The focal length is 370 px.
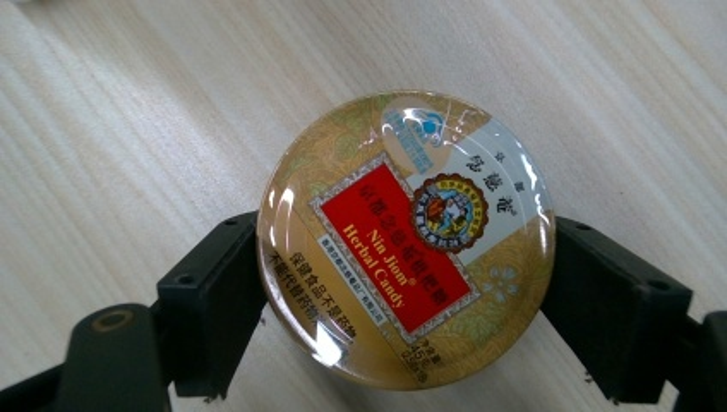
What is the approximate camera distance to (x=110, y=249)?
11.2 centimetres

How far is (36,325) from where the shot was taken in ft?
0.370

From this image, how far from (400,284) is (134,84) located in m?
0.097

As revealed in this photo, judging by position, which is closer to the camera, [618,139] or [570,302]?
[570,302]

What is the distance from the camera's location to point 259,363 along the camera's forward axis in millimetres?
114

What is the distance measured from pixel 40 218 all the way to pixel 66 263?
15 millimetres

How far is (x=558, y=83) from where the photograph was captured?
0.113 metres

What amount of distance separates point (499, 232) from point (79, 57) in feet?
0.421

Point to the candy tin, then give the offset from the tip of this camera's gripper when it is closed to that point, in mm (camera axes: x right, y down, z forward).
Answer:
[408,236], offset (1, 0, -30)

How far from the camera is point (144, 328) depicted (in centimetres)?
6.1

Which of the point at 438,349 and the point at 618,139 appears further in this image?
the point at 618,139

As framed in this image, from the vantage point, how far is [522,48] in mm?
112

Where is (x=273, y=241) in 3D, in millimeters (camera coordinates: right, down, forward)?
(-17, 7, 70)

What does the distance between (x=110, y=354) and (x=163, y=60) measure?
0.088 m

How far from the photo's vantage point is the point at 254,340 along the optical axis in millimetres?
114

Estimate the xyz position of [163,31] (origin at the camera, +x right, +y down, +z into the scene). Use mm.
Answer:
(-59, -52, 110)

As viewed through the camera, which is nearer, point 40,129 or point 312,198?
point 312,198

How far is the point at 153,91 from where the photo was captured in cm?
11.1
